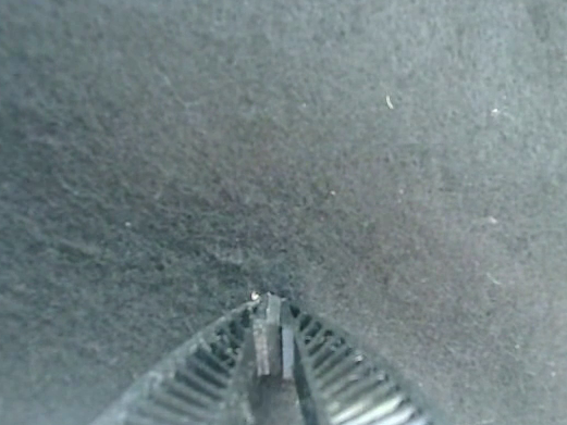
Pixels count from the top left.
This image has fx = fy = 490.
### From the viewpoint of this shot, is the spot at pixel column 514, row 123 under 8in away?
yes

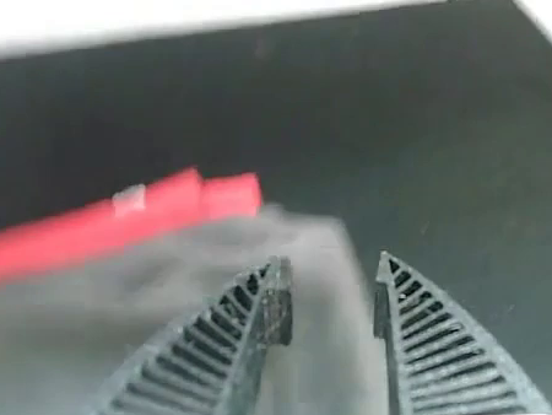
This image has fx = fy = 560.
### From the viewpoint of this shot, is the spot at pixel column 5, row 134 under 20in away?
yes

